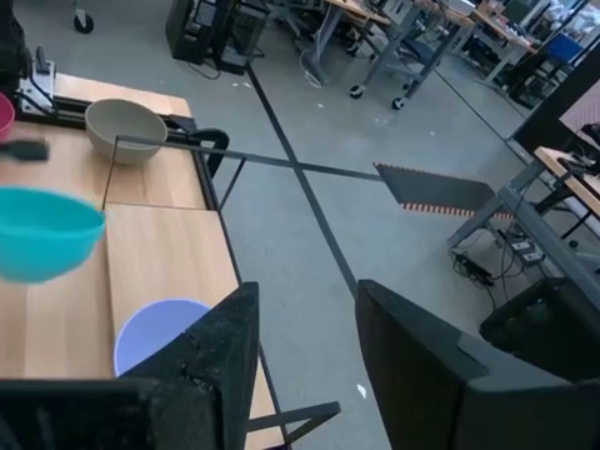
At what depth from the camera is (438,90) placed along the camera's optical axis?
5.096 metres

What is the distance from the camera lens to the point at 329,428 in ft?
4.953

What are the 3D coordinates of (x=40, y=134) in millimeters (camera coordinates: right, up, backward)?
(-479, 168, -708)

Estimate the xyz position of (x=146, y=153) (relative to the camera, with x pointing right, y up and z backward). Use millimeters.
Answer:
(-279, 131, -717)

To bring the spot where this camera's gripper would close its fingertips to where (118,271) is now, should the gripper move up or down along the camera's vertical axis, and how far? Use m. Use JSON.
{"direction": "down", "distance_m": 0.048}

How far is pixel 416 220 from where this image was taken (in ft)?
9.251

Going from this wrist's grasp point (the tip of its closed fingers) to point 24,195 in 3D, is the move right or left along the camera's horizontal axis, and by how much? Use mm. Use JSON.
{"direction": "left", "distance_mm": 301}

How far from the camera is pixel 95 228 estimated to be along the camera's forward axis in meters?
0.421

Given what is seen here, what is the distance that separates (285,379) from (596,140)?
7.486 feet

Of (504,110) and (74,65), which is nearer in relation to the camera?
(74,65)

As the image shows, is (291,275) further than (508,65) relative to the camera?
No

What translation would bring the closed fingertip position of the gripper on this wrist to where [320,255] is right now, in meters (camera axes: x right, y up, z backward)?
(0.102, -0.141, -2.020)

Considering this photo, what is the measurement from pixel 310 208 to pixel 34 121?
1.744m

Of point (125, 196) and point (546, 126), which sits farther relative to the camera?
point (546, 126)

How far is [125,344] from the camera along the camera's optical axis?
1.432ft

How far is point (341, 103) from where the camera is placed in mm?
3568

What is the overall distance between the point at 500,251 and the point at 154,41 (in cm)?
286.3

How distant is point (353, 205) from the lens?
8.508 feet

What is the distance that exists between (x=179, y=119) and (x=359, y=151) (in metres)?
2.346

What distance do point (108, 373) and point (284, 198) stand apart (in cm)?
185.5

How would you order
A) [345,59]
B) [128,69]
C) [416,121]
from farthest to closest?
1. [345,59]
2. [416,121]
3. [128,69]

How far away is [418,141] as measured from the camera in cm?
374.5

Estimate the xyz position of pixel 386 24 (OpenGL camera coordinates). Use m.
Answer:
(0.704, 1.642, -3.382)

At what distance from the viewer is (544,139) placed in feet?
14.887

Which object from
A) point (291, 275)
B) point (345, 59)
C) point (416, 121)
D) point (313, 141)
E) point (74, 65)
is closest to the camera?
point (291, 275)

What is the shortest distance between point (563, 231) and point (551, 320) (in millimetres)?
1161

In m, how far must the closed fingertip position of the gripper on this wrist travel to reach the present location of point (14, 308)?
0.547
